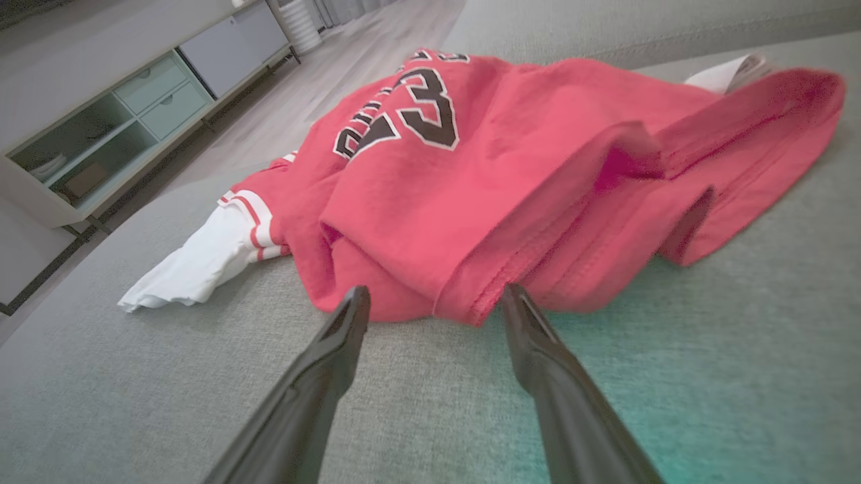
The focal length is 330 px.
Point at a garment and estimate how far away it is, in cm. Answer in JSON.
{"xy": [461, 148], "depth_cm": 20.0}
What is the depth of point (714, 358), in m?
0.098
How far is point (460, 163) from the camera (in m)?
0.191
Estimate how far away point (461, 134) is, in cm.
20.8
